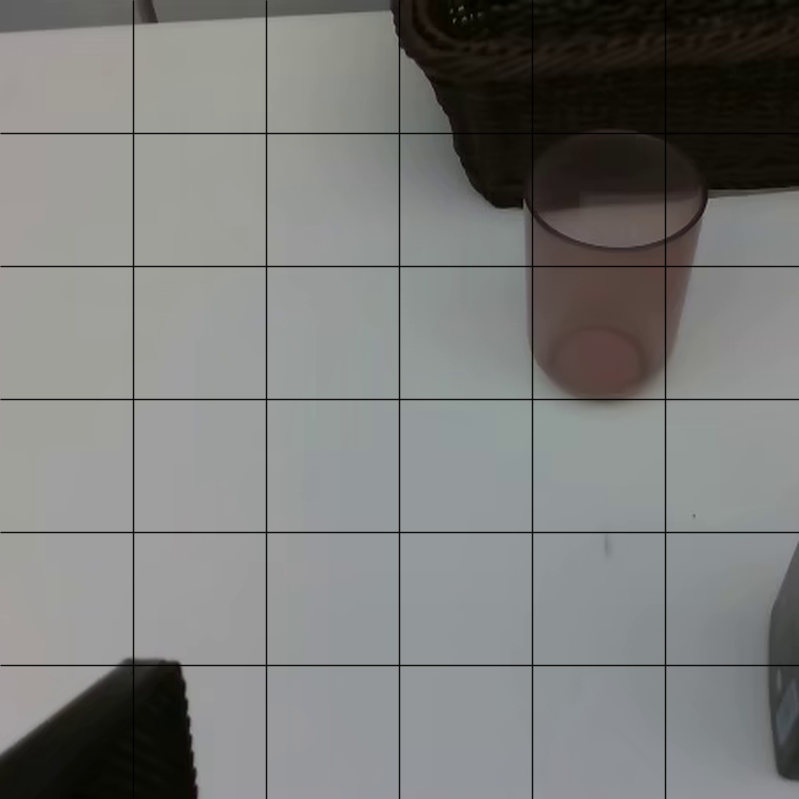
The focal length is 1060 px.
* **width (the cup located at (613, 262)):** 0.061 m.
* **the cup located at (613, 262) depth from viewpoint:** 0.369 m.
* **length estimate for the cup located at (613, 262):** 0.105 m.
